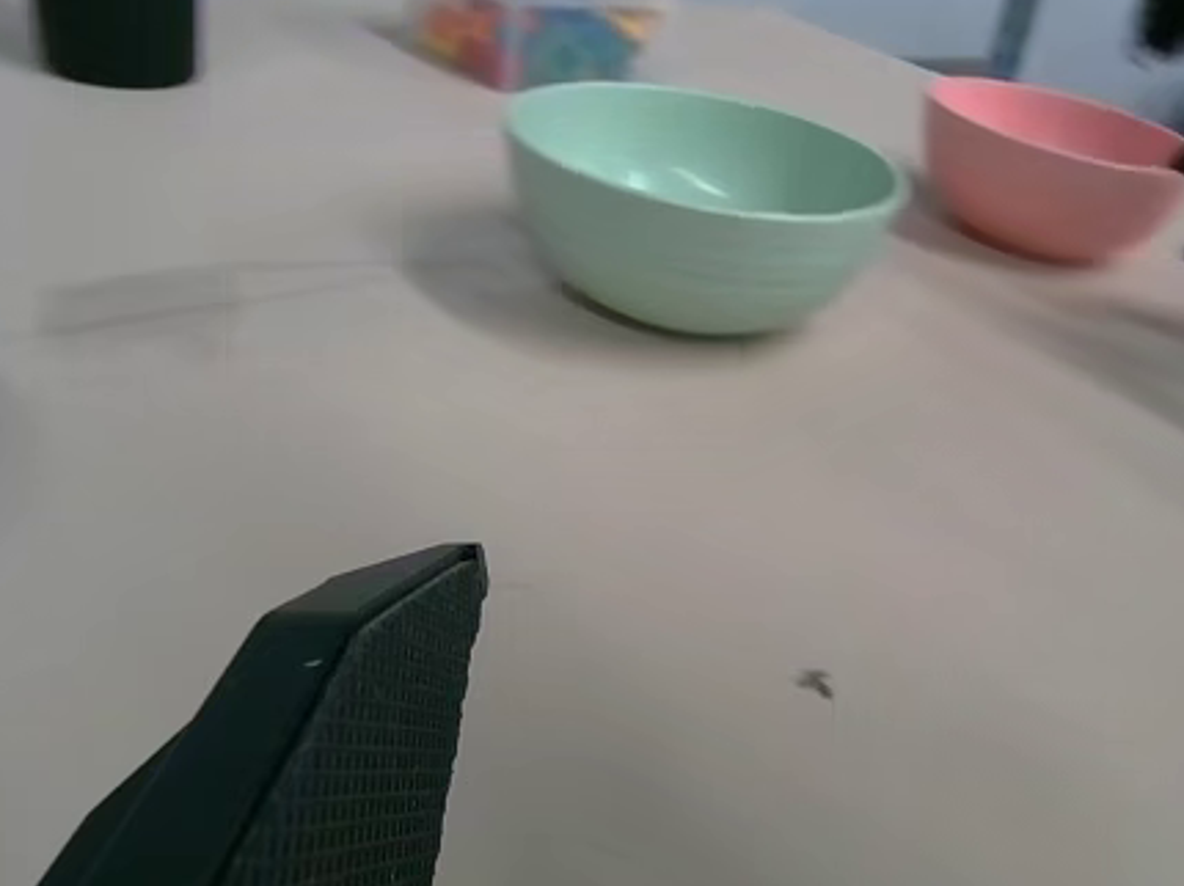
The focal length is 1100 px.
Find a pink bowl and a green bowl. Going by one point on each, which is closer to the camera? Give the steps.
Pink bowl: pixel (1058, 177), depth: about 46.1 cm
Green bowl: pixel (659, 210), depth: about 31.3 cm
Comparison: 31.3 < 46.1
Closer: green bowl
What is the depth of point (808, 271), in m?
0.34
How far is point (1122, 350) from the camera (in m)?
0.42
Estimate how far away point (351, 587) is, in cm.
8.6
